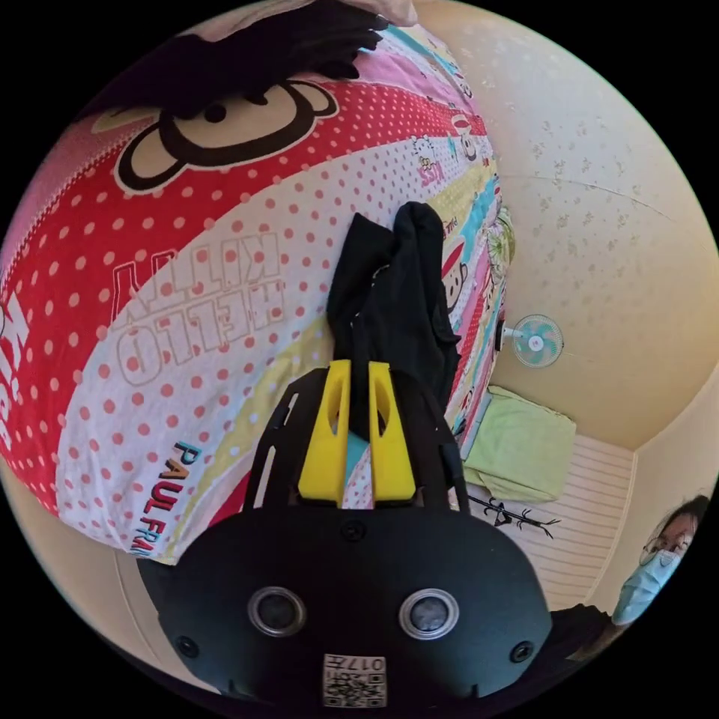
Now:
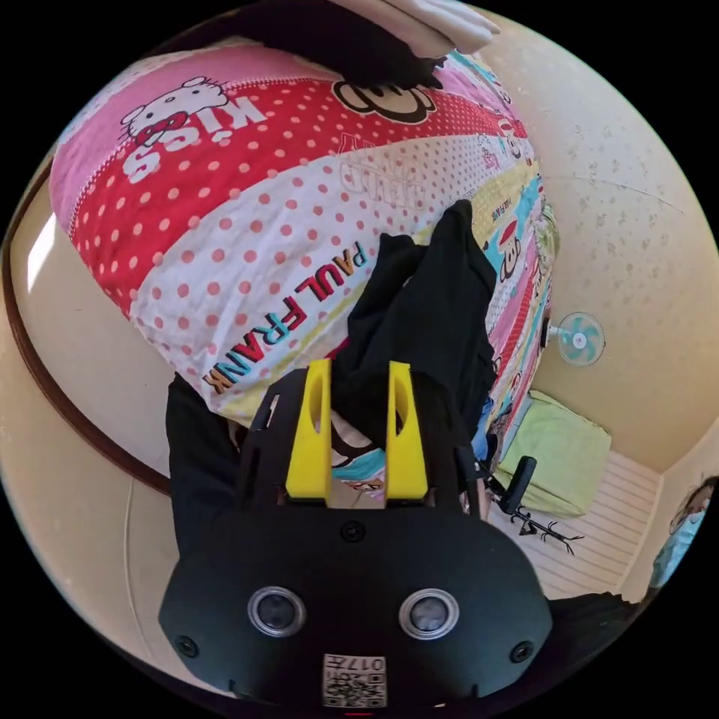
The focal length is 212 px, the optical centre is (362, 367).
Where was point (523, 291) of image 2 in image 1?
[470, 315]
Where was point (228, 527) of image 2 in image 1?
on the gripper
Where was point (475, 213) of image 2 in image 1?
hidden
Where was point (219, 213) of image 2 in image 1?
moved
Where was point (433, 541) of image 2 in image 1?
on the gripper
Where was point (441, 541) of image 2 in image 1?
on the gripper
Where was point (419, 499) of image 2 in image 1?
on the gripper
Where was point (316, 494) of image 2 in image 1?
on the gripper
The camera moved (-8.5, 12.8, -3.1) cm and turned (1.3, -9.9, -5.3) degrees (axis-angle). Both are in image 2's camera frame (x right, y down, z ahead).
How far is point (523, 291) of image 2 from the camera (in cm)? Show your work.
In image 1: (470, 315)
Lens distortion: too large to triangulate
Depth by eye: about 50.1 cm
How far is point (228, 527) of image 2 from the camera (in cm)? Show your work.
In image 1: it moves with the camera, so can't triangulate
Depth by eye: about 4.3 cm
